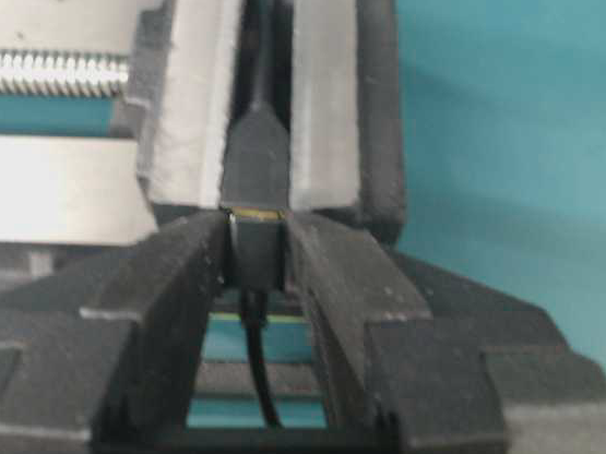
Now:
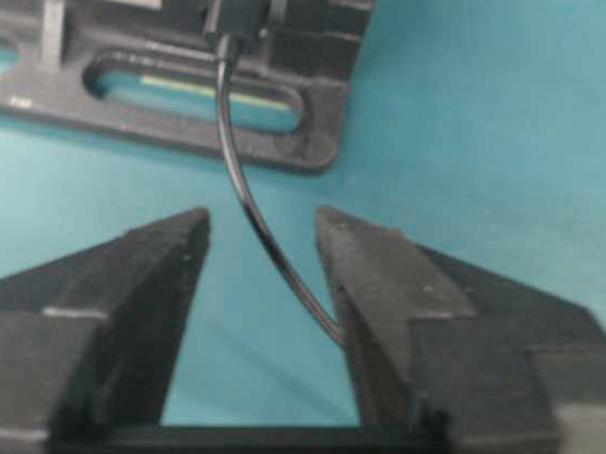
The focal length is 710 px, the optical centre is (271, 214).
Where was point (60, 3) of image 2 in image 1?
[47, 256]
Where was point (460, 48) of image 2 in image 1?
[490, 220]
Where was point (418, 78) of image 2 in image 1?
[454, 262]
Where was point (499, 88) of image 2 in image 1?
[544, 260]
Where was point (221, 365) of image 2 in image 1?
out of view
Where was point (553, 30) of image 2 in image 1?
[583, 182]
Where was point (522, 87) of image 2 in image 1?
[569, 254]
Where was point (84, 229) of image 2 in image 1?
out of view
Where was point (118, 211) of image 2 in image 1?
out of view
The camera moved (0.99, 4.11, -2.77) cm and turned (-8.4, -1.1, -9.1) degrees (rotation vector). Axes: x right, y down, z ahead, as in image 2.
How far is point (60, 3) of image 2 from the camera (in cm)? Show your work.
Same point in image 1: (47, 256)
Lens distortion: small
Corrected for the turn = (47, 256) rotated by (8.4, 1.1, 9.1) degrees = (65, 117)
Parallax in y = 117 - 3 = 114 px
Pixels from centre = 117 - 214 = -97 px
Depth = (focal length · move down - pixels from centre · move ahead) / parallax = (710 · 4.11 - (-97) · (-2.77)) / 114 = (2918.1 - 268.69) / 114 = 2649.41 / 114 = 23.2 cm
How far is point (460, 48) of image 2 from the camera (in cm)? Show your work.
Same point in image 1: (490, 220)
Lens distortion: small
Corrected for the turn = (490, 220) rotated by (8.4, 1.1, 9.1) degrees = (511, 152)
Parallax in y = 152 - 48 = 104 px
Pixels from centre = 152 - 214 = -62 px
Depth = (focal length · move down - pixels from centre · move ahead) / parallax = (710 · 4.11 - (-62) · (-2.77)) / 104 = (2918.1 - 171.74) / 104 = 2746.36 / 104 = 26.4 cm
